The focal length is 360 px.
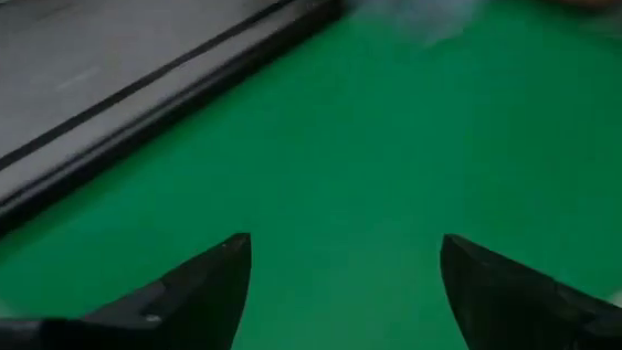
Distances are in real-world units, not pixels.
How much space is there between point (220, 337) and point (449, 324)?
0.620 ft

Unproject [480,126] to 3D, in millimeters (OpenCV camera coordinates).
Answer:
(158, -45, 332)

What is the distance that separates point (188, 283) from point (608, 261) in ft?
0.98

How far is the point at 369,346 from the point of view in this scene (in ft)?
0.72

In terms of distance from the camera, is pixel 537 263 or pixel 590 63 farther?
pixel 590 63

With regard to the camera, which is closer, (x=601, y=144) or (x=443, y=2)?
(x=601, y=144)

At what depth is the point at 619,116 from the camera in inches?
13.28

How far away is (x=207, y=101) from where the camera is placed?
35.9 centimetres

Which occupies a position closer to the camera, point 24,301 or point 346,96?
point 24,301

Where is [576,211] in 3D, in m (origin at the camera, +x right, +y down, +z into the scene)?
(0.208, 0.029, 0.273)

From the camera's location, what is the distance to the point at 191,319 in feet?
0.23

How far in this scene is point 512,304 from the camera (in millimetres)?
77

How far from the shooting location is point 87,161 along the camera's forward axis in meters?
0.31

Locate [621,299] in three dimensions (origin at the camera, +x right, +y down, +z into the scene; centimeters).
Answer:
(20.9, 8.4, 23.2)

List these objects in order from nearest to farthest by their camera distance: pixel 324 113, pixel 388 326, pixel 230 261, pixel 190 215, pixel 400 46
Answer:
pixel 230 261 < pixel 388 326 < pixel 190 215 < pixel 324 113 < pixel 400 46

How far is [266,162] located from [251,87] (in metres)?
0.10

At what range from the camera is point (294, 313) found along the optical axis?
0.23m

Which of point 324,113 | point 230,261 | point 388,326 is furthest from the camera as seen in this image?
point 324,113

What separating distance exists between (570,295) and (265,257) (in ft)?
0.70

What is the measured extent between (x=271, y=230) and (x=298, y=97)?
0.15 metres

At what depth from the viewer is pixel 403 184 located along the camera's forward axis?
0.963 feet

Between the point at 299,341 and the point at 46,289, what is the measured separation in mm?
186

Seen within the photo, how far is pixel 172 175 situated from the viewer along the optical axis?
0.31 meters
